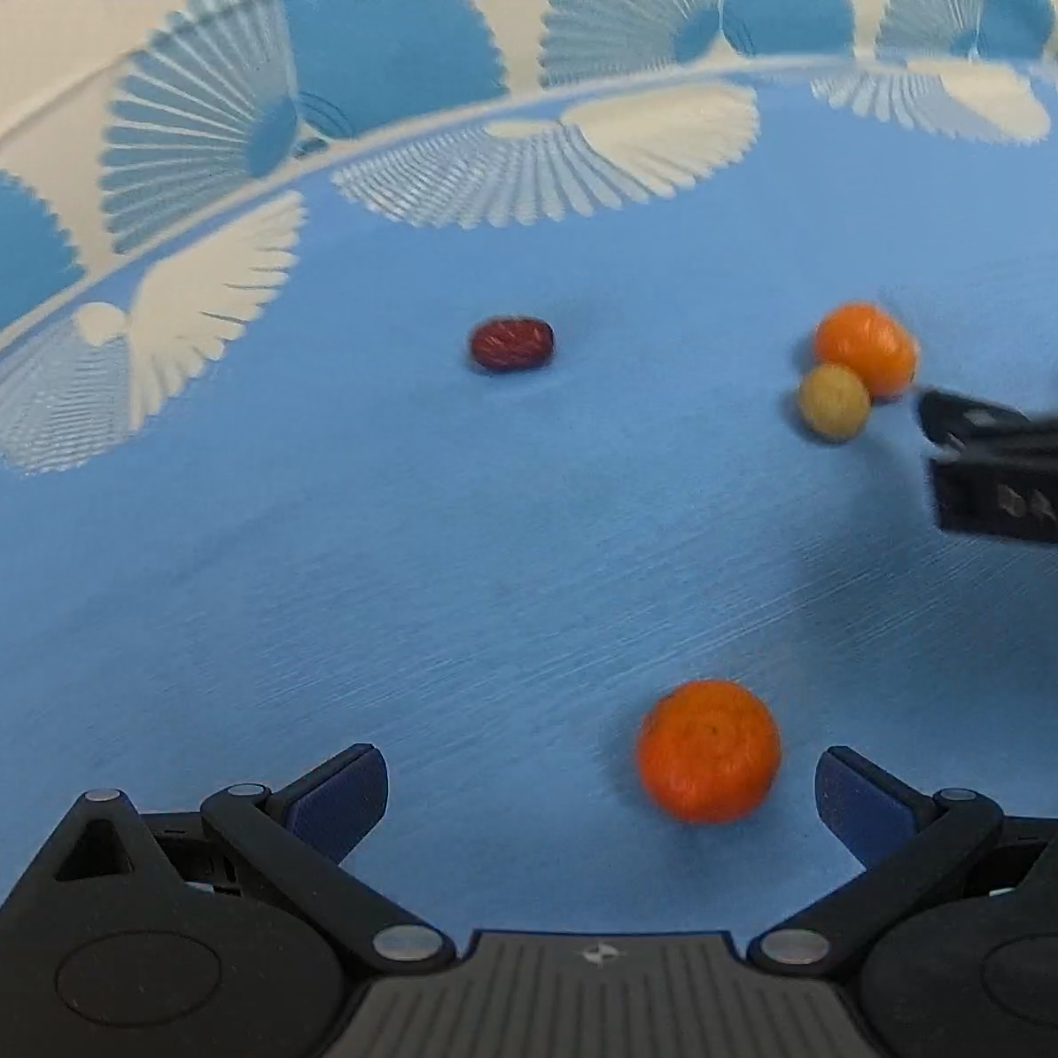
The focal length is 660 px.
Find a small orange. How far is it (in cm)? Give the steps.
Location: (711, 745)
Endpoints: (636, 752), (781, 752)
Size in the image = 781 − 636 = 145 px
Physical size ≈ 3.6 cm
Distance = focal length × physical size / size in the image = 660 × 3.6 / 145 = 16.4 cm
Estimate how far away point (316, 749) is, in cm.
18.9
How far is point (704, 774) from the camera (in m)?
0.153
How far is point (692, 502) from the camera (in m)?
0.213
